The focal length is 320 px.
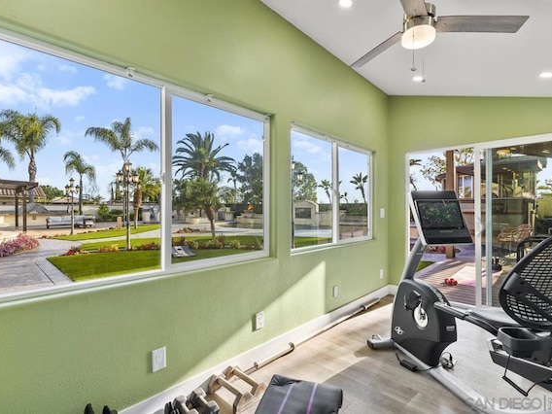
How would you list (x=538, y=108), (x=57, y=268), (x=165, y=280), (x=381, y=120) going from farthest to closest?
1. (x=381, y=120)
2. (x=538, y=108)
3. (x=165, y=280)
4. (x=57, y=268)

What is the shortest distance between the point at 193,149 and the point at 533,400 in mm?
2752

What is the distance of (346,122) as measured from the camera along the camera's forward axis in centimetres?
363

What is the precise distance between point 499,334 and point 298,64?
256 cm

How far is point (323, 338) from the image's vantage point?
3.03 metres

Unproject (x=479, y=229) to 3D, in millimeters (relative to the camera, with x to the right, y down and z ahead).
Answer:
(2349, 264, 3741)

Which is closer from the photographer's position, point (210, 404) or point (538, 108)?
point (210, 404)

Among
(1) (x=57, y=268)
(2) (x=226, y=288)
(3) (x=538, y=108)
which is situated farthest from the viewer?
(3) (x=538, y=108)

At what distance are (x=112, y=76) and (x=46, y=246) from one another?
1.01 metres

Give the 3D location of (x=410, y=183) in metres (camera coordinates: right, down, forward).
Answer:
(1.85, -0.33, 4.44)

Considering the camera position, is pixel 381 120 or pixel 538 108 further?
pixel 381 120

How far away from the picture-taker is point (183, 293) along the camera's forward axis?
2.05 m

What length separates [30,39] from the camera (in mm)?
1512

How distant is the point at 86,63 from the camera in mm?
1710

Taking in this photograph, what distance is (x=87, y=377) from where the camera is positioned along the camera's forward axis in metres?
1.64

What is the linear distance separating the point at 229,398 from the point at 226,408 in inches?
5.8

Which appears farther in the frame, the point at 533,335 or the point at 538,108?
the point at 538,108

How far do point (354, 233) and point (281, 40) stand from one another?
7.66ft

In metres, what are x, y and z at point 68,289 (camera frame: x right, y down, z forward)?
(-1.07, 0.42, 1.63)

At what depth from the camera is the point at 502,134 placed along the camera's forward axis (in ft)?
11.9

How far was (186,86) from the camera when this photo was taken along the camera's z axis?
2122 millimetres

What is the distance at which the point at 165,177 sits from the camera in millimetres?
2065

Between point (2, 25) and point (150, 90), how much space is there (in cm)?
73
